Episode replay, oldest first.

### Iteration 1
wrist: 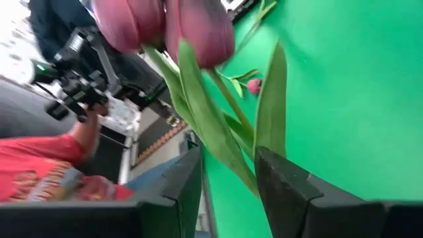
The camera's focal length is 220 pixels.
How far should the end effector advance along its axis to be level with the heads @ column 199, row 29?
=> about 0.9 cm

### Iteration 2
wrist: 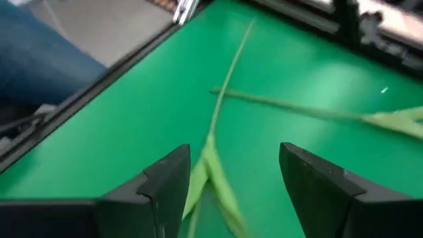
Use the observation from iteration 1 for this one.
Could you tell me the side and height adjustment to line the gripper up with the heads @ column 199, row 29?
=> left by 1.6 cm, then up by 5.9 cm
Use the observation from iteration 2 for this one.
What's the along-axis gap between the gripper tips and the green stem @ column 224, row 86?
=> about 18.4 cm
